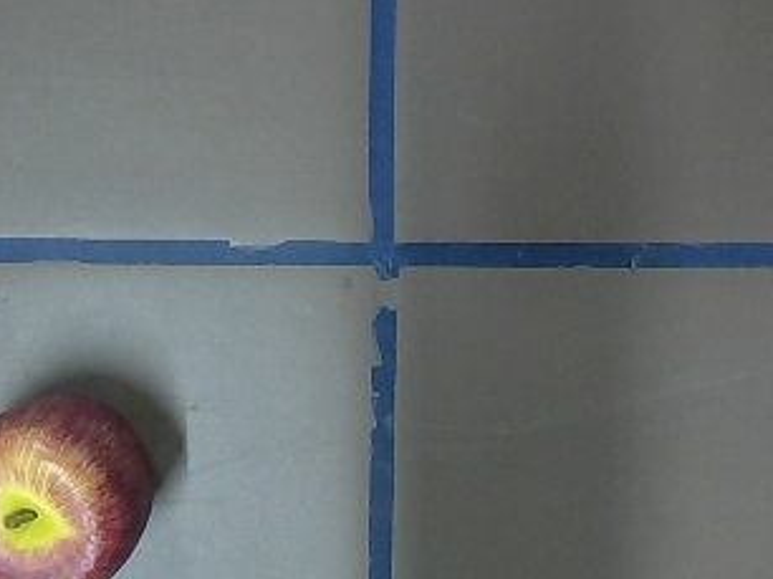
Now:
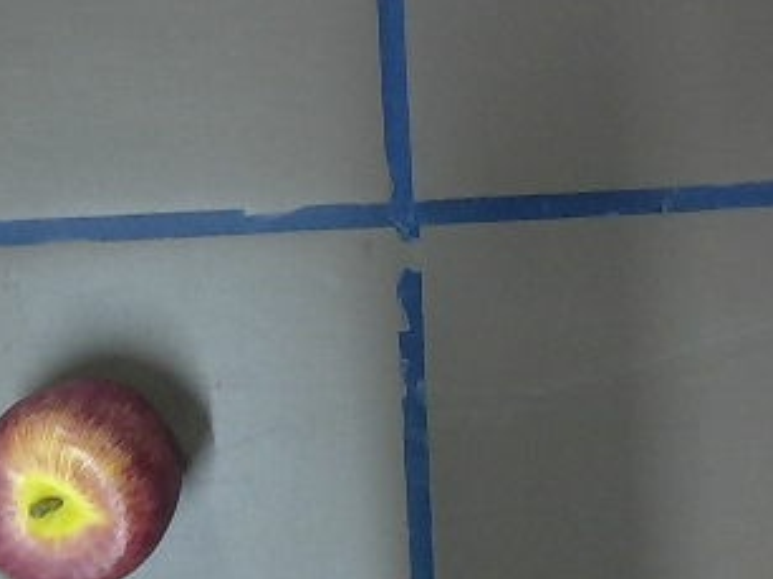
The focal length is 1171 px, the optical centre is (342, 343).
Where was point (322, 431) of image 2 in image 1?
[292, 458]
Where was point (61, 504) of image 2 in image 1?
[36, 517]
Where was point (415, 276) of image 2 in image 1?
[390, 314]
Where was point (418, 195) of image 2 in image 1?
[398, 237]
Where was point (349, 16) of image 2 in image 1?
[341, 62]
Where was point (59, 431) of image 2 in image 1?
[38, 445]
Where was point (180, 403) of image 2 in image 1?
[156, 424]
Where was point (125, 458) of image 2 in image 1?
[99, 476]
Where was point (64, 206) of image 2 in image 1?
[55, 227]
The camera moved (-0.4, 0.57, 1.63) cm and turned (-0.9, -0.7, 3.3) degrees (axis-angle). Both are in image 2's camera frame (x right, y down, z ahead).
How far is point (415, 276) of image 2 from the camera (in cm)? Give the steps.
In image 1: (390, 314)
Lens distortion: small
With the camera's turn undone = (390, 314) rotated by (0.9, 0.7, -3.3) degrees = (402, 292)
Parallax in y = 292 - 276 = 16 px
Pixels from centre = 292 - 343 = -51 px
Depth = (focal length · move down - pixels from centre · move ahead) / parallax = (1171 · 0.57 - (-51) · 1.63) / 16 = (667.47 - (-83.13)) / 16 = 750.6 / 16 = 46.9 cm
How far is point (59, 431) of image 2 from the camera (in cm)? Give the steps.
In image 1: (38, 445)
Lens distortion: small
With the camera's turn undone = (38, 445) rotated by (0.9, 0.7, -3.3) degrees = (59, 443)
Parallax in y = 443 - 431 = 12 px
Pixels from centre = 443 - 343 = 100 px
Depth = (focal length · move down - pixels from centre · move ahead) / parallax = (1171 · 0.57 - 100 · 1.63) / 12 = (667.47 - 163) / 12 = 504.47 / 12 = 42.0 cm
